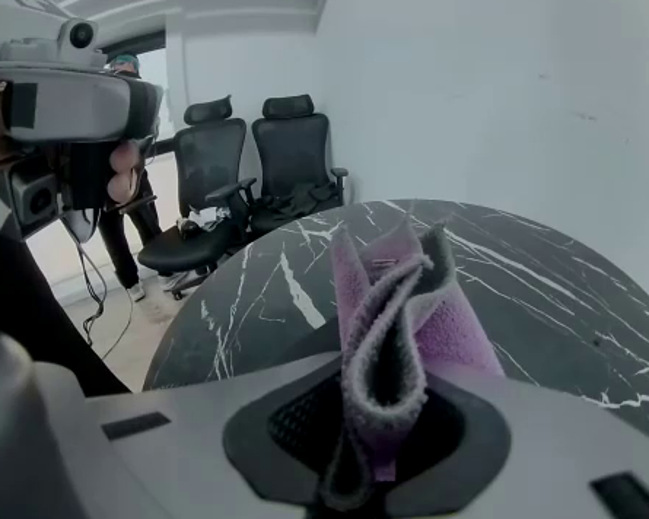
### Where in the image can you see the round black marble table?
x=540, y=283

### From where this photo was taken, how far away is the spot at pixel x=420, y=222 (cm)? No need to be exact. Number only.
44

